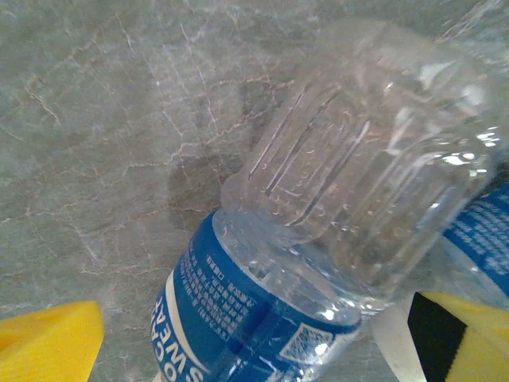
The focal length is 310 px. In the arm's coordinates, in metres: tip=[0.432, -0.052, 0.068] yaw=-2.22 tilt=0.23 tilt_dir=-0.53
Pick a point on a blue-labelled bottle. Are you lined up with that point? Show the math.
Blue-labelled bottle: at (262, 302)
Where the gripper would land: (254, 307)
Gap right in the image ≈ 0.002 m
Gap up in the image ≈ 0.007 m
Image right, in the arm's axes = (cos(yaw), sin(yaw)) = (cos(-2.22), sin(-2.22)) = (-0.605, -0.797)
Image up, in the arm's axes = (-sin(yaw), cos(yaw)) = (0.797, -0.605)
Move = gap right × image right + gap up × image up = 0.002 × (-0.605, -0.797) + 0.007 × (0.797, -0.605) = (0.004, -0.006) m
Target = tip + move = (0.432, -0.052) + (0.004, -0.006) = (0.436, -0.058) m
Distance to move = √(0.004² + (-0.006)²) = 0.007 m
Lined up (within 0.02 m)? 0.007 < 0.02, so yes
